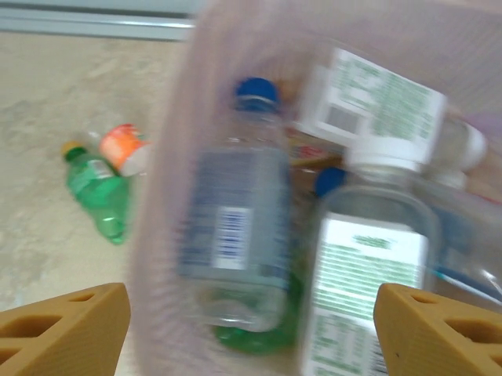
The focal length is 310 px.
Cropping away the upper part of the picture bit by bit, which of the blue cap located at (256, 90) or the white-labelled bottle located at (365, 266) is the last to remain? the white-labelled bottle
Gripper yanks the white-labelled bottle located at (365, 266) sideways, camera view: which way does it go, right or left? left
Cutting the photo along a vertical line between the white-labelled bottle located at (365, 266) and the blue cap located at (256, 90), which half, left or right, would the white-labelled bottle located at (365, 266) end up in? right
